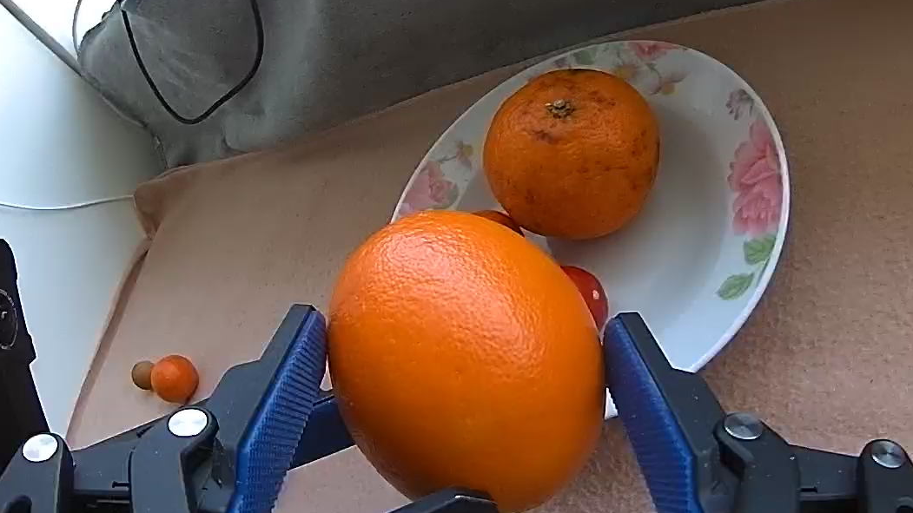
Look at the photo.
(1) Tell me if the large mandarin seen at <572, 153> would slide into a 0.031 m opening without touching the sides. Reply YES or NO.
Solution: NO.
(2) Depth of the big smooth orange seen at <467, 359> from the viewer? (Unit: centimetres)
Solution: 9.5 cm.
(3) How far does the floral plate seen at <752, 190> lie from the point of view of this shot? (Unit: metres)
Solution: 0.169 m.
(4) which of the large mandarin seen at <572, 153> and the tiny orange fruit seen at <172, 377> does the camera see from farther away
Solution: The tiny orange fruit.
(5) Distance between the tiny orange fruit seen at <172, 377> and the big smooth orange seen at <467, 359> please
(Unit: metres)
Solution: 0.326 m.
